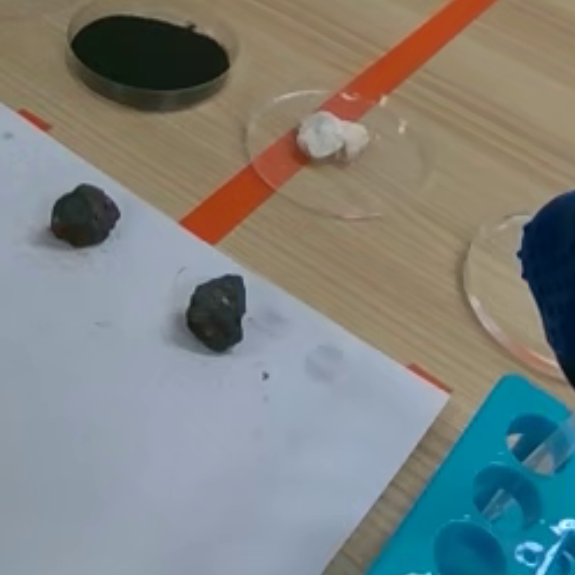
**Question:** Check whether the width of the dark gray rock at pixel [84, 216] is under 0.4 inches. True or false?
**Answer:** false

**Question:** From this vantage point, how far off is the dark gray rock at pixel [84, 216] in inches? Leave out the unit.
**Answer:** 14.9

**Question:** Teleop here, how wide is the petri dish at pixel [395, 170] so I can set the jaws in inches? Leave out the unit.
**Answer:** 3.6

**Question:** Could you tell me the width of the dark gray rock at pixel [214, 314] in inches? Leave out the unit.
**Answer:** 0.9

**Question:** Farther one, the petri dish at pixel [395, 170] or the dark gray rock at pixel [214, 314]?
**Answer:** petri dish

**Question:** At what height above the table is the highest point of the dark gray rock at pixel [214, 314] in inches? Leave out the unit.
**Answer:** 0.7

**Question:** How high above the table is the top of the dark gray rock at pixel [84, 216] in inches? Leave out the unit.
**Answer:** 0.7

